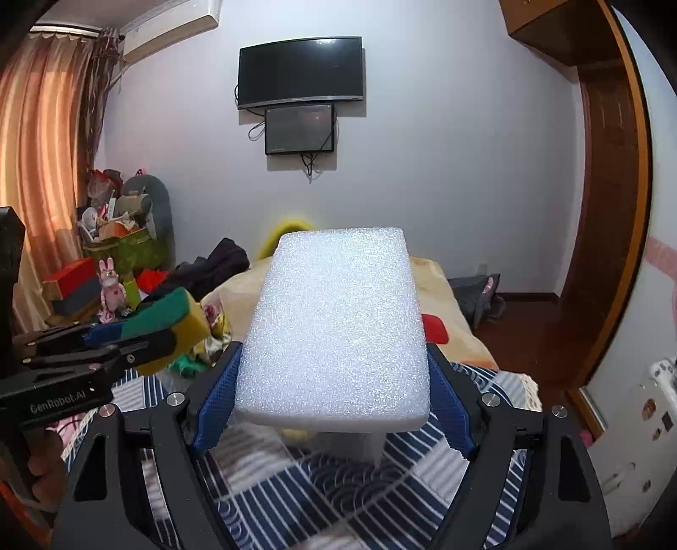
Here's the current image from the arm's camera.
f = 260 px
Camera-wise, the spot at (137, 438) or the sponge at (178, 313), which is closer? The spot at (137, 438).
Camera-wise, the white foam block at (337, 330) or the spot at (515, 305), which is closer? The white foam block at (337, 330).
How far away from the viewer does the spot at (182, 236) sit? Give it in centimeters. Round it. About 165 centimeters.
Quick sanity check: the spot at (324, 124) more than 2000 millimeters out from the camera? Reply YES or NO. NO.
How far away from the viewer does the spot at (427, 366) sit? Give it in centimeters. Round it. About 9 centimeters.
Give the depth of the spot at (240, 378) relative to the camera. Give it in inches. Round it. About 4 inches.
